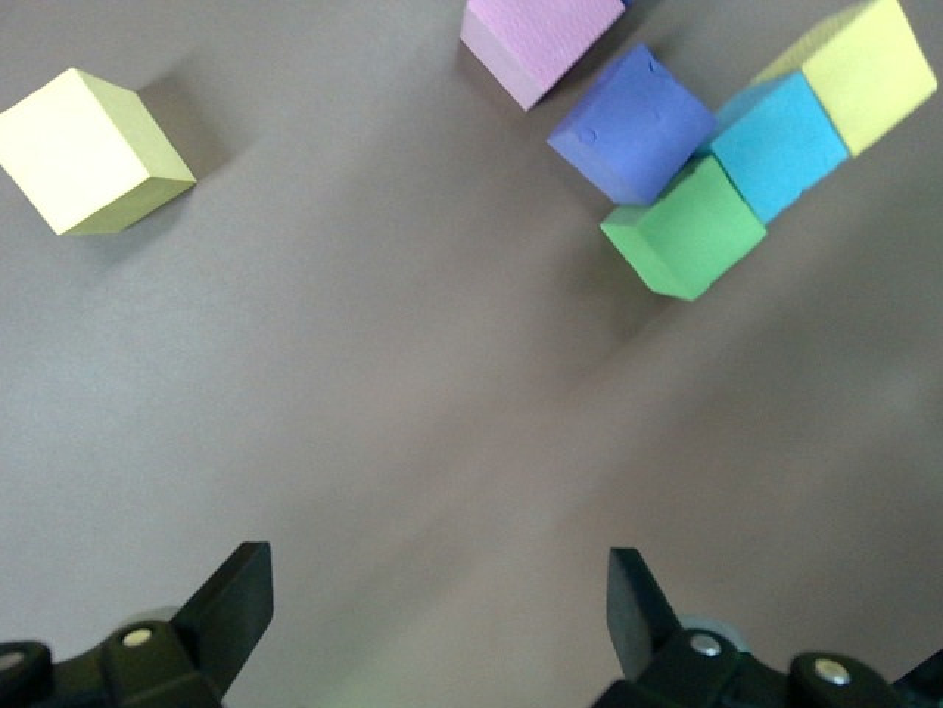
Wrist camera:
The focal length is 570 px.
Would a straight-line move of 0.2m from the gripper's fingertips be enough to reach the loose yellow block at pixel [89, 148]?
no

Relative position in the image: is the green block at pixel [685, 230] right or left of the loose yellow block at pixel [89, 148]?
right

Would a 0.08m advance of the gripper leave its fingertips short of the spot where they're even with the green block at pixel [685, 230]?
yes

